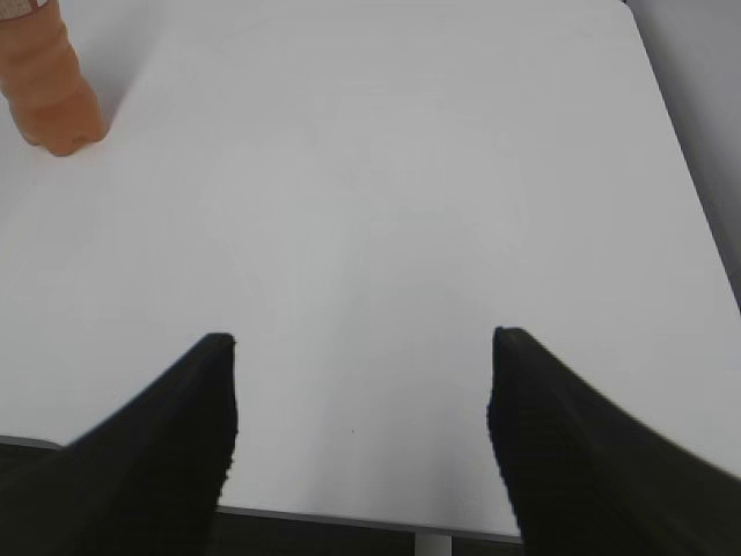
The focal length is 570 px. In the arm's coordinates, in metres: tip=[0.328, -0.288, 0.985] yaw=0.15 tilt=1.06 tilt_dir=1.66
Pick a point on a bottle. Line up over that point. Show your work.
Bottle: pixel (54, 109)
Where the gripper would land: (318, 551)
Gap right in the image: about -0.203 m
Gap up in the image: about 0.284 m
Image right, in the arm's axes = (cos(yaw), sin(yaw)) = (cos(0.15), sin(0.15)) = (0.989, 0.149)
Image up, in the arm's axes = (-sin(yaw), cos(yaw)) = (-0.149, 0.989)
Move = gap right * image right + gap up * image up = -0.203 * (0.989, 0.149) + 0.284 * (-0.149, 0.989) = (-0.243, 0.251) m
Goal = tip + move = (0.328, -0.288) + (-0.243, 0.251) = (0.085, -0.037) m
Length of the move = sqrt((-0.243)^2 + 0.251^2) = 0.349 m
Lined up to begin with (within 0.02 m)? 0.349 >= 0.02, so no
